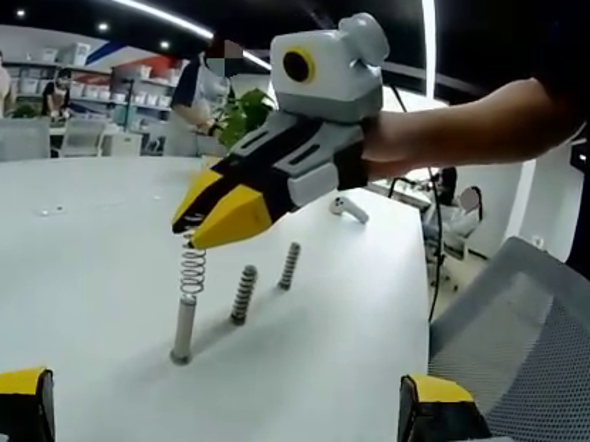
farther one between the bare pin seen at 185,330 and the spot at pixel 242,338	The spot at pixel 242,338
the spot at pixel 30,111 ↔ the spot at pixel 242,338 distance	3620mm
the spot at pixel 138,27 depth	3948mm
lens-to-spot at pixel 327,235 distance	656mm
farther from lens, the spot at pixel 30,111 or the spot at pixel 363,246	The spot at pixel 30,111
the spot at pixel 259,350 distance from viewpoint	239mm
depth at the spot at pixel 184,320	185mm
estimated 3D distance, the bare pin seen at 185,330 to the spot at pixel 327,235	492mm
